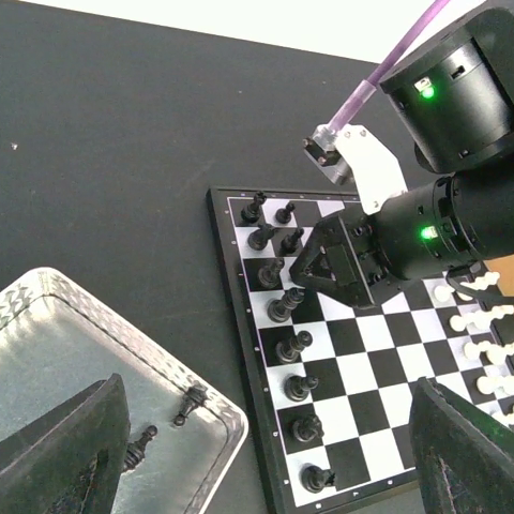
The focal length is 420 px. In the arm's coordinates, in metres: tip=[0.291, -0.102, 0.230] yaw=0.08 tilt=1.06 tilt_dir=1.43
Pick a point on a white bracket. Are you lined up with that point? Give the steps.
White bracket: pixel (368, 166)
Spot straight below the gripper: (147, 482)
Gap right in the picture ≈ 0.099 m
Gap up in the picture ≈ 0.184 m
Picture right, in the arm's axes = (cos(yaw), sin(yaw)) = (cos(0.08), sin(0.08)) = (0.997, 0.080)
Picture up, in the arm's axes = (-sin(yaw), cos(yaw)) = (-0.080, 0.997)
Move = gap right · picture right + gap up · picture up = 0.099 · (0.997, 0.080) + 0.184 · (-0.080, 0.997) = (0.084, 0.191) m
Target = tip + move = (0.291, -0.102) + (0.084, 0.191) = (0.375, 0.089) m
Length of the move = √(0.084² + 0.191²) = 0.209 m
Lined up (within 0.02 m)? 0.209 ≥ 0.02, so no
